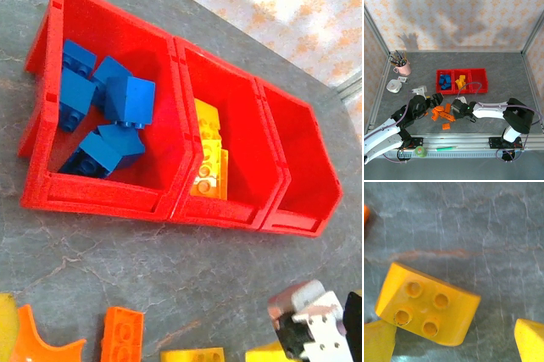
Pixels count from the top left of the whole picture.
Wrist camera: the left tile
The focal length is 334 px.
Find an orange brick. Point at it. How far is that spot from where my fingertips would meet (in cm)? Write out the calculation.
Where the fingertips would meet: pixel (178, 309), depth ≈ 9.4 cm
Orange brick: pixel (120, 350), depth ≈ 23.7 cm
Ahead = object depth - fingertip depth = 23.7 - 9.4 = 14.3 cm
Right of the fingertips ≈ -4.0 cm
Down from the fingertips ≈ 8.3 cm
Straight-line distance = sqrt(ahead^2 + right^2 + down^2) = sqrt(14.3^2 + (-4.0)^2 + 8.3^2) = 17.0 cm
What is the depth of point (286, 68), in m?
0.69
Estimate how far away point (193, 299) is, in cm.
31.2
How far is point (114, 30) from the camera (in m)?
0.31
